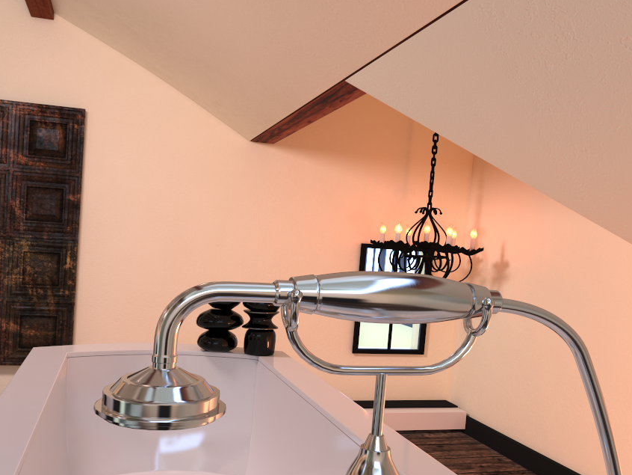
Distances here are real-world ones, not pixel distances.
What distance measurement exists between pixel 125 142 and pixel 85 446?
6.09 ft

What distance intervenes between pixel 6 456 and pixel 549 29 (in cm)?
122

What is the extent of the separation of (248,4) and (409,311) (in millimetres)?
1866

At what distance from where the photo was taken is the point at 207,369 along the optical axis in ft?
7.01

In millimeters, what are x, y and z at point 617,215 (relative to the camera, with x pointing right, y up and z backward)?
(634, 45, -1409)

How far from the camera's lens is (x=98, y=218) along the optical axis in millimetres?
3364

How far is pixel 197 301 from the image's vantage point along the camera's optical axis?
363mm

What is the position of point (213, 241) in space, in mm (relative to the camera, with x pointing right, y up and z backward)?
(-549, -25, -3536)

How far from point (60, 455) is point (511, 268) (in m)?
2.48

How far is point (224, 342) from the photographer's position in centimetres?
212

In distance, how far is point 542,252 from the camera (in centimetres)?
326

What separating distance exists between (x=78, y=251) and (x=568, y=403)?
2.47 m

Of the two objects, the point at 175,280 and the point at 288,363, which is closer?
the point at 288,363

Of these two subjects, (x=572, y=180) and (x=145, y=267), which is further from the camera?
(x=145, y=267)

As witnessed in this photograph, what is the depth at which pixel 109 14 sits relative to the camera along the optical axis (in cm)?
292

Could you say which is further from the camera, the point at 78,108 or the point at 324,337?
the point at 324,337

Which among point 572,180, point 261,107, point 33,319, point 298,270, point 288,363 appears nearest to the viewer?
point 572,180

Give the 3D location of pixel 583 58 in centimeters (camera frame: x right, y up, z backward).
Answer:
(49, 33, -124)

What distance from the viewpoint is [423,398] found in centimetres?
394

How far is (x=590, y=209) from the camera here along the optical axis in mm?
1474

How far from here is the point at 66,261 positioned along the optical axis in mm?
3262

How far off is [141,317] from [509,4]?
2.62 meters

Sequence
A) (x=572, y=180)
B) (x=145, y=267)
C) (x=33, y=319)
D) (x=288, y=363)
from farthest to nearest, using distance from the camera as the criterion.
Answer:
(x=145, y=267) → (x=33, y=319) → (x=288, y=363) → (x=572, y=180)
